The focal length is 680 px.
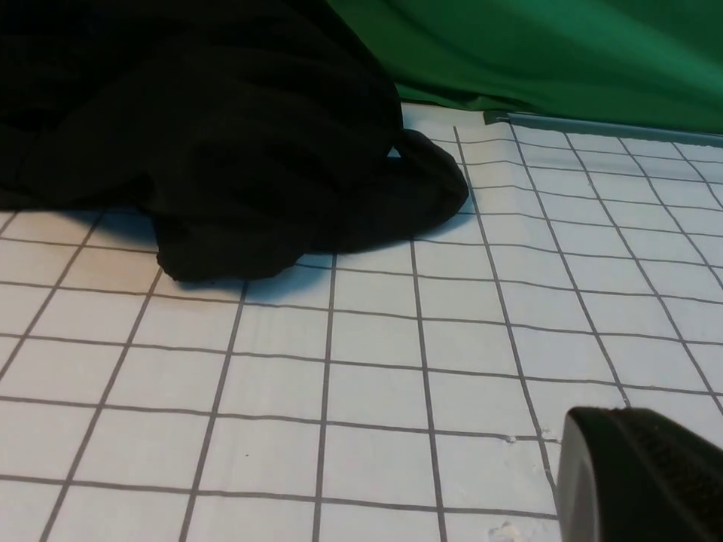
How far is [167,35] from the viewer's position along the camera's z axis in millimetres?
415

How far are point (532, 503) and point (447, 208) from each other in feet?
0.724

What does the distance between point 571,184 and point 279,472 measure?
13.62 inches

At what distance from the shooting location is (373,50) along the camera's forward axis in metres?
0.606

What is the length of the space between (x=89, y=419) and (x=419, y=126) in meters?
0.385

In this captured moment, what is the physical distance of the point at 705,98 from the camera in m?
0.608

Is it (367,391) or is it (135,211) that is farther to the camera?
(135,211)

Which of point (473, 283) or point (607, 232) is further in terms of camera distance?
point (607, 232)

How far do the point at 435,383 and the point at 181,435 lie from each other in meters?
0.120

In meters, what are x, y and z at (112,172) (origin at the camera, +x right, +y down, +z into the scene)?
(-0.134, -0.053, 0.368)

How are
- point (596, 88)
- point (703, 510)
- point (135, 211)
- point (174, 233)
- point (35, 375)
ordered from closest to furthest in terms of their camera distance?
point (703, 510) < point (35, 375) < point (174, 233) < point (135, 211) < point (596, 88)

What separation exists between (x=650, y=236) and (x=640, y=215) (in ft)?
0.098

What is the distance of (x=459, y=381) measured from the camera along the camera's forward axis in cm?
33.0

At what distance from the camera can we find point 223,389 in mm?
311

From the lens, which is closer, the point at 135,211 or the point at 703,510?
the point at 703,510

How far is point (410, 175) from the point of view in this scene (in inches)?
18.33

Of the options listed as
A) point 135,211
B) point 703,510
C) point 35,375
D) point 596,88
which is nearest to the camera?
point 703,510

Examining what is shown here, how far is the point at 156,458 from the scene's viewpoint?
0.902ft

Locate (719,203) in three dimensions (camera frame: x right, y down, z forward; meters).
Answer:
(0.275, -0.052, 0.527)

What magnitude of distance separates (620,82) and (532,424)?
15.87 inches

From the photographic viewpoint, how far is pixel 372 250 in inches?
16.40

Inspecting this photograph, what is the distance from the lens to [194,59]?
1.292 feet

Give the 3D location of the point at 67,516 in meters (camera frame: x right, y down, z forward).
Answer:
(-0.108, 0.090, 0.250)
